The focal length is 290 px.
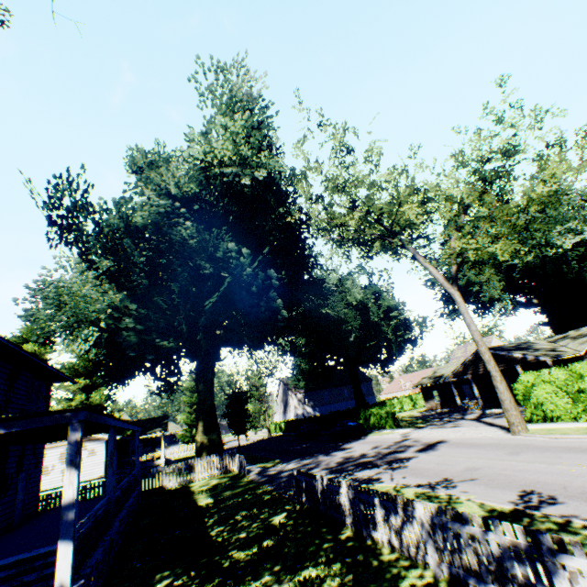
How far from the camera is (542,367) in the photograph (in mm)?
28594

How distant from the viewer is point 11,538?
11508mm

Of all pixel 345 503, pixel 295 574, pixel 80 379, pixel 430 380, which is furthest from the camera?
pixel 430 380

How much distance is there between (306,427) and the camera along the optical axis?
129ft

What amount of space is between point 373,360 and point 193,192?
46.5 m

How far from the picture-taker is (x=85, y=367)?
3462cm

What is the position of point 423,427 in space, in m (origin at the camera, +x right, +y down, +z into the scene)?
(11.89, 12.31, 26.89)

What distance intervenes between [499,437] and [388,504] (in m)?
14.0

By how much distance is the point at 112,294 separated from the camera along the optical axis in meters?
25.2

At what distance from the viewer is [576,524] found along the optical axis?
6484mm

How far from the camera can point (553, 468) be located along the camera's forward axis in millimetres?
10383

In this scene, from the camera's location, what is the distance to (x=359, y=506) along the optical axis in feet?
26.7

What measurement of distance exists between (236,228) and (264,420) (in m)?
66.4

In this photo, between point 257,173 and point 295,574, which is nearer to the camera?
point 295,574

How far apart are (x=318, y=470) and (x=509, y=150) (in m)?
25.2

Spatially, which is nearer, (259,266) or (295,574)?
(295,574)

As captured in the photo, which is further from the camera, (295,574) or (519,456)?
(519,456)

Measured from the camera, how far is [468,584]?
536 cm

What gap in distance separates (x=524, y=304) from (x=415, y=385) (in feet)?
60.1

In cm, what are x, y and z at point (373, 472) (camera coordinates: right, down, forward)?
(400, 893, 1462)

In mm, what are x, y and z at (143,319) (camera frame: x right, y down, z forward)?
(-11919, 2078, 23328)

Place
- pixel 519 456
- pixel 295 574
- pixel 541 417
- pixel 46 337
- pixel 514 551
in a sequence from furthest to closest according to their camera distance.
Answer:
pixel 46 337 > pixel 541 417 > pixel 519 456 > pixel 295 574 > pixel 514 551

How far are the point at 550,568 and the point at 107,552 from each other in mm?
11715
